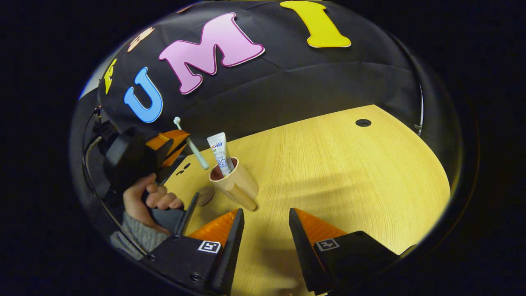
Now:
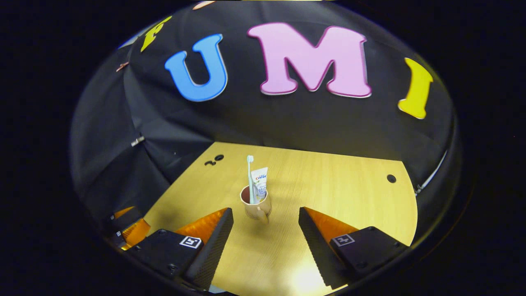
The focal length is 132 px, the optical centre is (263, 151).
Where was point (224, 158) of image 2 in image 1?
[190, 164]
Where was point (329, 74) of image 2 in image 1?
[218, 54]
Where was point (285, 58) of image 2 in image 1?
[184, 63]
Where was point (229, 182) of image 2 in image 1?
[188, 182]
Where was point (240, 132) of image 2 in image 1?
[193, 137]
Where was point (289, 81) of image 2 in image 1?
[195, 76]
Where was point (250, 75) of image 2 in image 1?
[171, 86]
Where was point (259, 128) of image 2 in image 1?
[201, 127]
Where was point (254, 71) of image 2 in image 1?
[172, 82]
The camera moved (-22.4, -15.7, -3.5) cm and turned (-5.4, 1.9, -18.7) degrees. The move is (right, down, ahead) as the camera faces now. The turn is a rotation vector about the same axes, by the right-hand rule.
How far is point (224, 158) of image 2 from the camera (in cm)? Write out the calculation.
Same point in image 1: (190, 164)
Lens distortion: too large to triangulate
Estimated depth ≈ 68.5 cm
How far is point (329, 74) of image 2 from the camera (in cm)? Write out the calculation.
Same point in image 1: (218, 54)
Lens distortion: too large to triangulate
Estimated depth ≈ 29.6 cm
